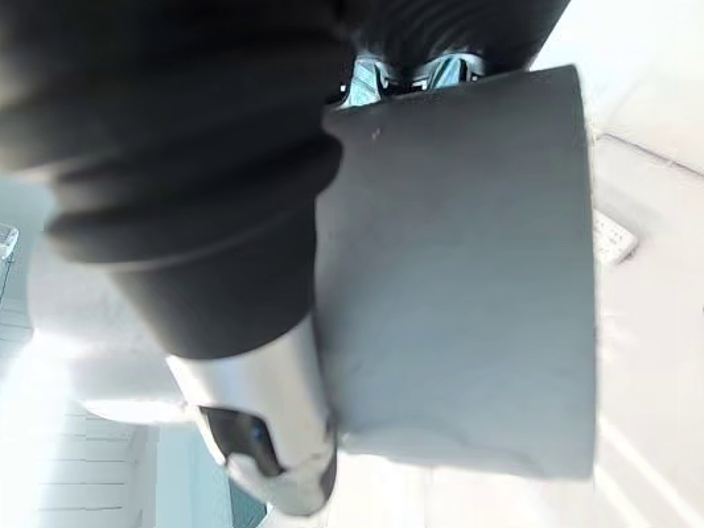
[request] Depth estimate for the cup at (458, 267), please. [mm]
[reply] About 76 mm
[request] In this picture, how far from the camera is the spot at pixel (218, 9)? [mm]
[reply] About 45 mm
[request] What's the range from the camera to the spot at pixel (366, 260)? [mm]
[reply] About 81 mm
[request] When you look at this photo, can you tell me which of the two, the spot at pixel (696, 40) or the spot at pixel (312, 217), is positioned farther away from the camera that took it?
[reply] The spot at pixel (696, 40)
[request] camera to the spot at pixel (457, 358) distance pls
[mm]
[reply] About 78 mm
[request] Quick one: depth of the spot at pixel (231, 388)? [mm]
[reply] About 70 mm
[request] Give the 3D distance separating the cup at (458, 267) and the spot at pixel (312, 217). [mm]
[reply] About 30 mm
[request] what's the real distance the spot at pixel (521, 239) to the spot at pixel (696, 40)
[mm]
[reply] About 505 mm
